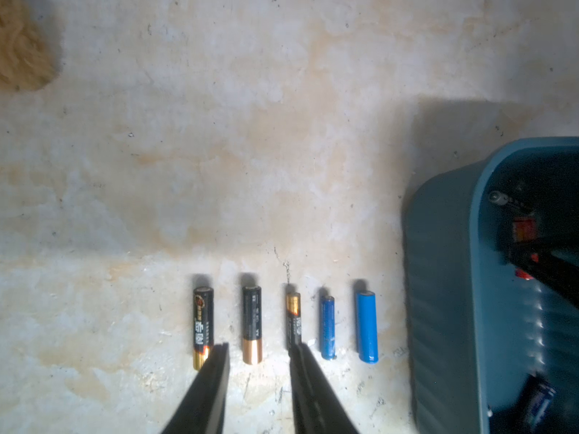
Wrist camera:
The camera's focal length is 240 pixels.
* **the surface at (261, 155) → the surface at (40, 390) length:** 0.20 m
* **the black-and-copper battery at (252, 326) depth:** 0.16 m
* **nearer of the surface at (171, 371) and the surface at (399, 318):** the surface at (171, 371)
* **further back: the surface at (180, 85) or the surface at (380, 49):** the surface at (380, 49)
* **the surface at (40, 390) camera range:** 0.14 m
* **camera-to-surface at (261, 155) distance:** 0.18 m
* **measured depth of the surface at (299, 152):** 0.19 m
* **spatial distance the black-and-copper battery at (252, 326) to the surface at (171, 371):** 0.06 m
